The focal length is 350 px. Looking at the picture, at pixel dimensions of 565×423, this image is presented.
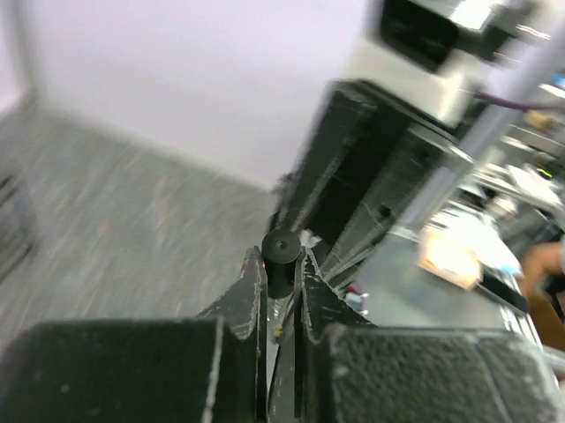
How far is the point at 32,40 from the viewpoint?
742 millimetres

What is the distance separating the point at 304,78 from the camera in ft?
2.309

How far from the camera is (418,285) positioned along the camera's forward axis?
0.788 metres

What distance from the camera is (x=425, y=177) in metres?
0.163

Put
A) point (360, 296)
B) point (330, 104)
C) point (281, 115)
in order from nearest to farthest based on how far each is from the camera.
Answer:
point (330, 104) < point (360, 296) < point (281, 115)

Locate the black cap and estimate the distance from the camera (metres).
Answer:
[281, 253], 0.131 metres

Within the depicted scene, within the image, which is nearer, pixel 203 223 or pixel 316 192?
pixel 316 192

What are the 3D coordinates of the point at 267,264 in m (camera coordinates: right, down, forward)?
(-0.008, 0.020, 0.136)

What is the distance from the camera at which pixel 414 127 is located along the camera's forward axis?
16.4 centimetres

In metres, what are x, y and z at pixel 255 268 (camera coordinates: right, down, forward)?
(-0.011, 0.019, 0.120)

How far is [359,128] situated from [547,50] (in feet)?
2.111

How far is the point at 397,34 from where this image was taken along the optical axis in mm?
155

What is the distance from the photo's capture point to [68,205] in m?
0.647

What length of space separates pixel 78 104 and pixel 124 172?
0.236 metres

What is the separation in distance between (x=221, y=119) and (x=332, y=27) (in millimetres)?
309

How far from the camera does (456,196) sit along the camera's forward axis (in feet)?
3.552

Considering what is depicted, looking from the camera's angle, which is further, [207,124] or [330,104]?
[207,124]

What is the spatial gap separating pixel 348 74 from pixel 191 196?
634mm
